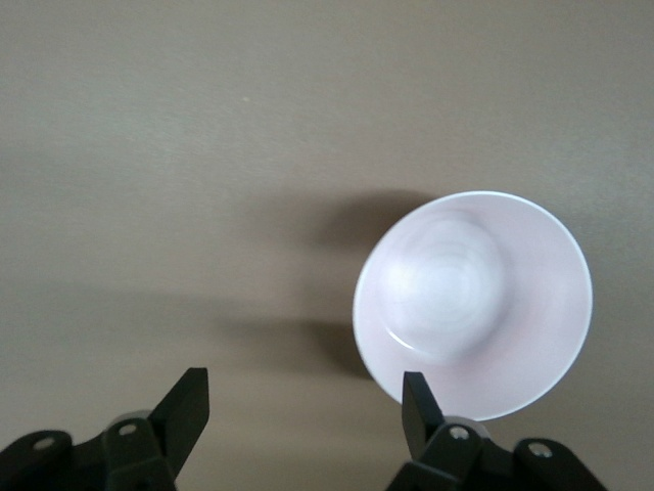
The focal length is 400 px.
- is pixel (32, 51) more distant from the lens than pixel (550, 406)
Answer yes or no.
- no
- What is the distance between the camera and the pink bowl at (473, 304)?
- The estimated depth of the pink bowl at (473, 304) from the camera is 233 millimetres.
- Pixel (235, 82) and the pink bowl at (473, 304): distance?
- Taking depth into account, pixel (235, 82) and the pink bowl at (473, 304) are 185 millimetres apart.
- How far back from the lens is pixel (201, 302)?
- Measured from the camera, pixel (201, 302) is 234 millimetres away.
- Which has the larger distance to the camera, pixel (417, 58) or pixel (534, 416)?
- Of the pair pixel (417, 58) and pixel (534, 416), the one farther out is pixel (534, 416).
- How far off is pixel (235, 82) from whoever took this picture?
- Pixel (235, 82) appears at a camera distance of 216 millimetres.
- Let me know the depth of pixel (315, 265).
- The camera is separated from pixel (315, 265) by 233 millimetres.
